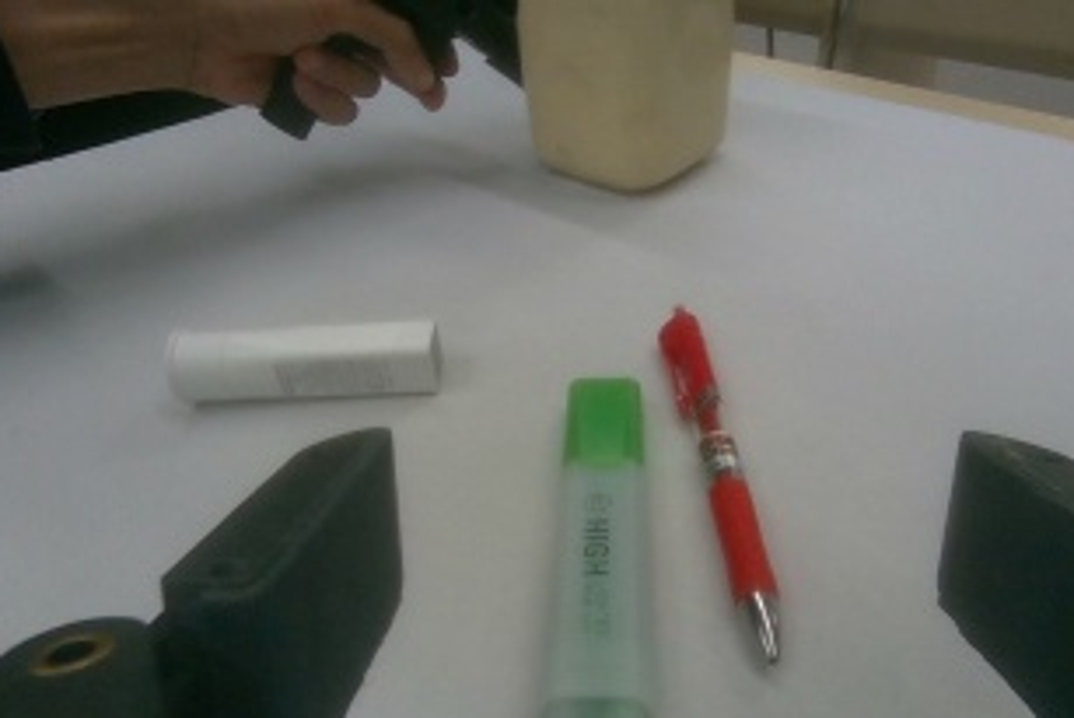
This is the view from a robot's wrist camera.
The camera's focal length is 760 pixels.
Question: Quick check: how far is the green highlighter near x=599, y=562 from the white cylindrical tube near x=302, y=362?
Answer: That's roughly 13.3 cm.

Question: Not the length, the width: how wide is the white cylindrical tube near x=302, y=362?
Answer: My estimate is 2.4 cm.

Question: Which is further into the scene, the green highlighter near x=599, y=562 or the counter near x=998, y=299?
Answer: The farther one is the counter.

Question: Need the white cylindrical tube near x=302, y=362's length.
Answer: Around 9.1 cm long.

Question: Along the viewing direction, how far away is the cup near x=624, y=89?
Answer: Roughly 34.1 cm.

